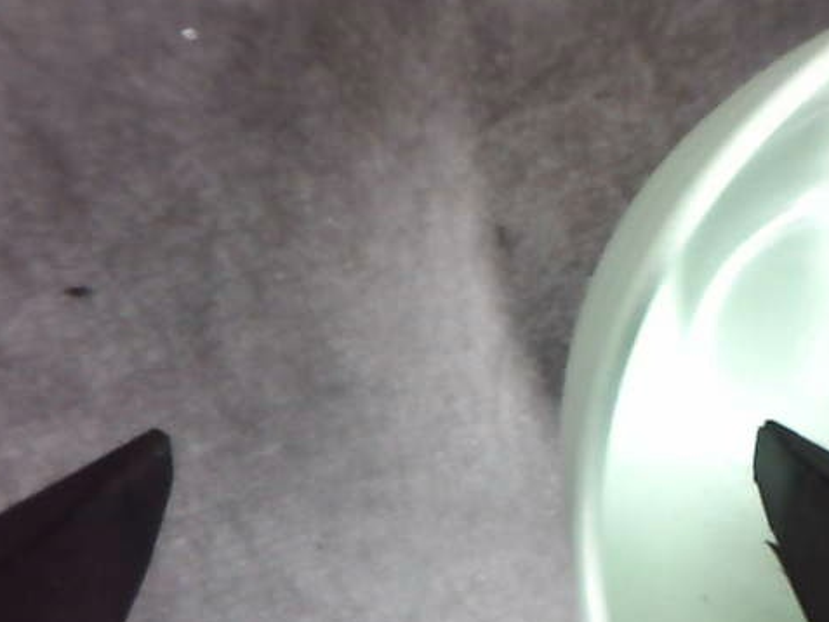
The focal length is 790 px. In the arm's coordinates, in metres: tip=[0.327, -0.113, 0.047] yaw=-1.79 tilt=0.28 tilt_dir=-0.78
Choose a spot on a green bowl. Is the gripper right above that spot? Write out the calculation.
Green bowl: pixel (803, 273)
Where the gripper would land: (451, 398)
Gap right in the image ≈ 0.068 m
Gap up in the image ≈ 0.023 m
Image right, in the arm's axes = (cos(yaw), sin(yaw)) = (cos(-1.79), sin(-1.79)) = (-0.217, -0.976)
Image up, in the arm's axes = (-sin(yaw), cos(yaw)) = (0.976, -0.217)
Move = gap right × image right + gap up × image up = 0.068 × (-0.217, -0.976) + 0.023 × (0.976, -0.217) = (0.008, -0.071) m
New position = tip + move = (0.327, -0.113) + (0.008, -0.071) = (0.335, -0.184) m
Length of the move = √(0.008² + (-0.071)²) = 0.071 m
Lined up (within 0.02 m)? 0.071 ≥ 0.02, so no
